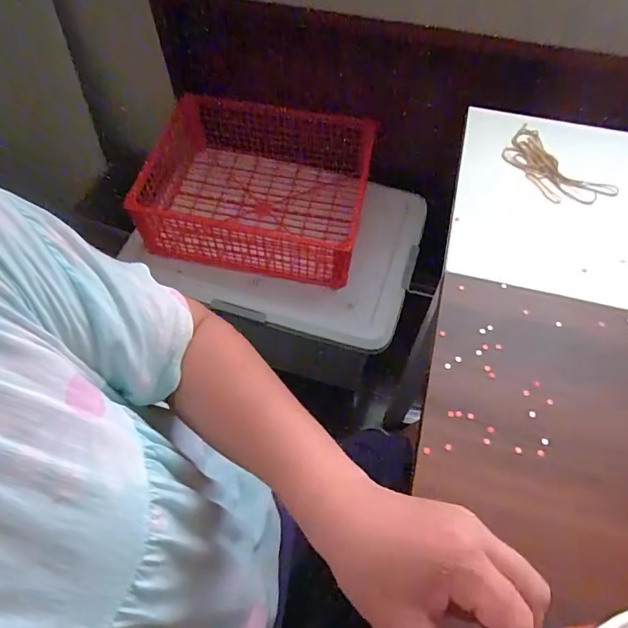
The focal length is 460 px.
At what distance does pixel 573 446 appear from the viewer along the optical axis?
1.268ft

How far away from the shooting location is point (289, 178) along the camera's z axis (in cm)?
106.8

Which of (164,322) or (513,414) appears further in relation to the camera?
(513,414)

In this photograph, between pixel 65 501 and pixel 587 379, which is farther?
pixel 587 379

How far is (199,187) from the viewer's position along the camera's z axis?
1064mm

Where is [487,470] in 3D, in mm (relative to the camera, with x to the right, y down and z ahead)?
(144, 129, 380)

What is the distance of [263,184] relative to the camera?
1083 mm

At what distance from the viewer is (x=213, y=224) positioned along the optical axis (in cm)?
93.2

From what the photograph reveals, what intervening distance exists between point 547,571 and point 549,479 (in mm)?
68

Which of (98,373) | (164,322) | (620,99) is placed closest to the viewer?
(98,373)

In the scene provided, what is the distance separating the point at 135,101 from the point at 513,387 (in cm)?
97.6

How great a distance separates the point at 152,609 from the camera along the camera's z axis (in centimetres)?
26.7

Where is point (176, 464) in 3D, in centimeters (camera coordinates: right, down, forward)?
(-9.4, 10.4, 31.7)

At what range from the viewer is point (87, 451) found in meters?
0.241

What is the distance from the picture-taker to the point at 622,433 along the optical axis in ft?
1.288

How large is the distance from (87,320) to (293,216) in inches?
33.03

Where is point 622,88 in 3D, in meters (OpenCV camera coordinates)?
(0.527, -0.385, 0.786)

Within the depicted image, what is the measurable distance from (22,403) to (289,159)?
3.261ft

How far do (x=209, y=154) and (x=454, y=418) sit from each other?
900 millimetres

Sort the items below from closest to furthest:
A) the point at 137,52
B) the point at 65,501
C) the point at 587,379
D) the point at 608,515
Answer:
the point at 65,501
the point at 608,515
the point at 587,379
the point at 137,52

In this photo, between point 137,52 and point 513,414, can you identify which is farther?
point 137,52

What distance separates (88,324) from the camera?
26.6 cm

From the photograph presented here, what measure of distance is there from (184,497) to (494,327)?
1.035 ft
